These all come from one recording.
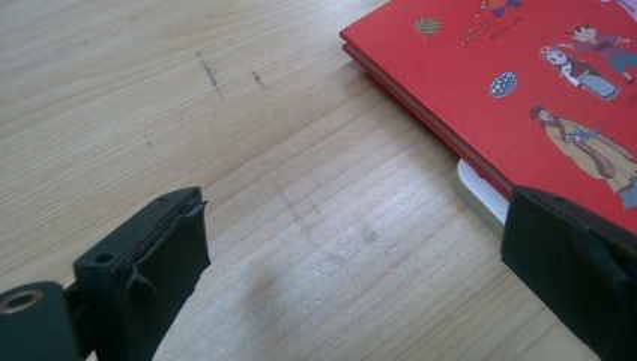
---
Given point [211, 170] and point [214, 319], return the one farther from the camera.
point [211, 170]

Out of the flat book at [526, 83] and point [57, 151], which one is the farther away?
point [57, 151]

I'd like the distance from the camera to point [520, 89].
13.2 cm

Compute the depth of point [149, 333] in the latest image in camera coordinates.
6.6 cm

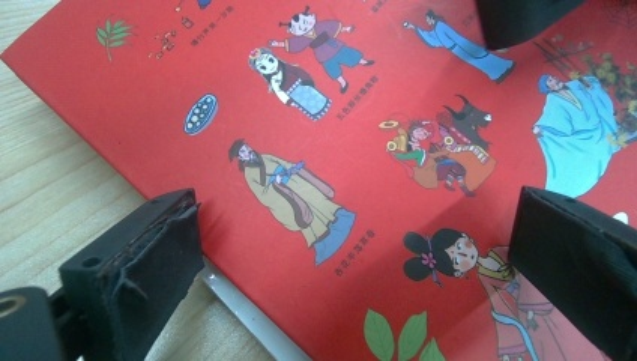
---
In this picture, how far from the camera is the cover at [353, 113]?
10.0 cm

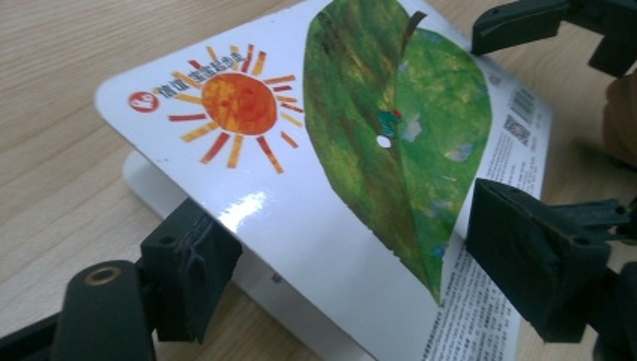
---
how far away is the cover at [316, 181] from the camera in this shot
8.2 cm

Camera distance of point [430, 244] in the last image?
10.1 cm

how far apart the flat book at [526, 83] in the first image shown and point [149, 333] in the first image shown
15.5 cm

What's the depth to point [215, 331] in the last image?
10.8 cm

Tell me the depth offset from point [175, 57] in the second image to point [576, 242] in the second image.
-3.7 cm

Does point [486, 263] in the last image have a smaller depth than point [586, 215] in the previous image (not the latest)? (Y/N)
N

